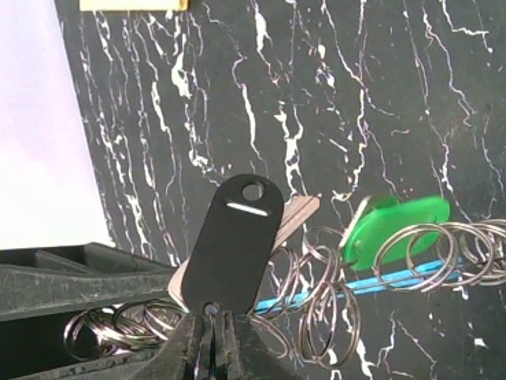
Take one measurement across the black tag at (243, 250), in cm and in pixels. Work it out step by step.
Real size: about 2.2 cm
Edges: (199, 235), (269, 259)
Apparent size = sqrt((269 - 199)^2 + (259 - 235)^2) = 74 px
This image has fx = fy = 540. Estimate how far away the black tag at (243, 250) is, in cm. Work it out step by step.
Distance = focal length * real size / apparent size = 540 * 2.2 / 74 = 16.1 cm
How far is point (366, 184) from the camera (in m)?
0.365
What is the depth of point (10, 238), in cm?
69.7
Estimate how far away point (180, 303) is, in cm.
16.4
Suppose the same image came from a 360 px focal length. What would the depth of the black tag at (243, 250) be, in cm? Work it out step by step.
Distance = focal length * real size / apparent size = 360 * 2.2 / 74 = 10.7 cm
